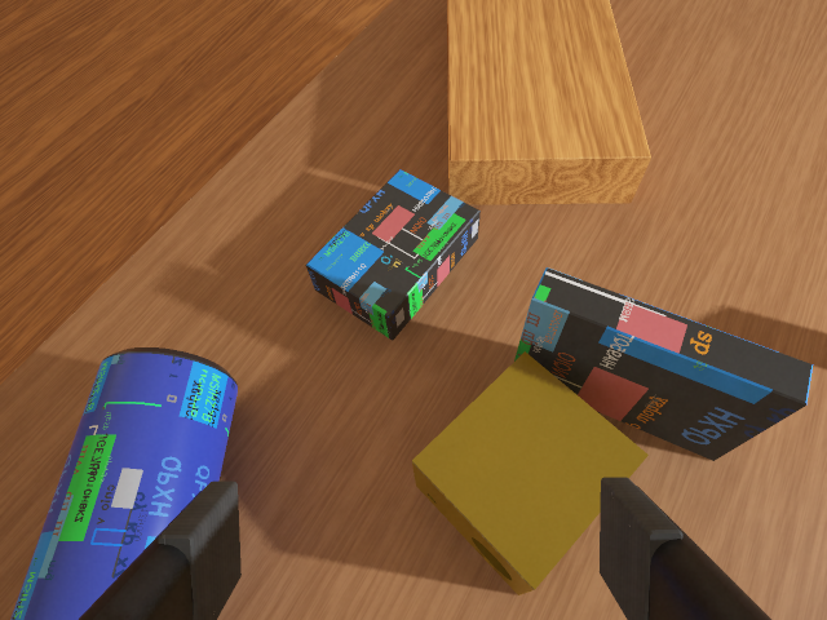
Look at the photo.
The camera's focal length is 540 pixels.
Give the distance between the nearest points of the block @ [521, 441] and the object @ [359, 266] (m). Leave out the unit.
0.07
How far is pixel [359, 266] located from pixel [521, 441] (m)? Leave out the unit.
0.14
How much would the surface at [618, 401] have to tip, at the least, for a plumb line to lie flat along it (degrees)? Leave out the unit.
0
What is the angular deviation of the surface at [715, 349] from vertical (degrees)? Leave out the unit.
90
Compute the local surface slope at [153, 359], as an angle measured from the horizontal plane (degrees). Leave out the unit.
11
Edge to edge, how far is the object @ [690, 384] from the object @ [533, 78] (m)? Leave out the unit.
0.11
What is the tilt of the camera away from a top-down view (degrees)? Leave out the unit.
30
